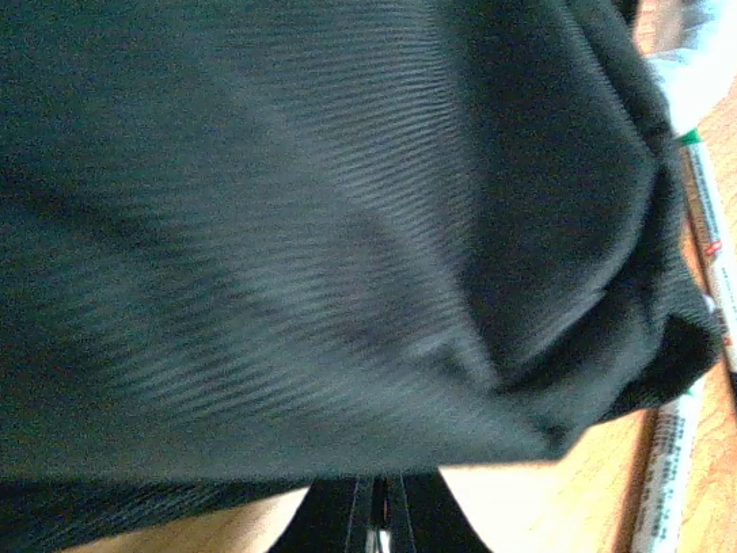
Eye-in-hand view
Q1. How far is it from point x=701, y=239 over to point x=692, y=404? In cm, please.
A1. About 7.6 centimetres.

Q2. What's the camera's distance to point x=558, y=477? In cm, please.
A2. About 14.9 centimetres.

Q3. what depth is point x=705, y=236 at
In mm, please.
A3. About 212 millimetres.

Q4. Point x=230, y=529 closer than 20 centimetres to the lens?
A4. Yes.

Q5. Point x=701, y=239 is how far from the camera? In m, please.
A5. About 0.214 metres.

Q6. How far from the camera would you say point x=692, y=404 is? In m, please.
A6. About 0.173 metres.

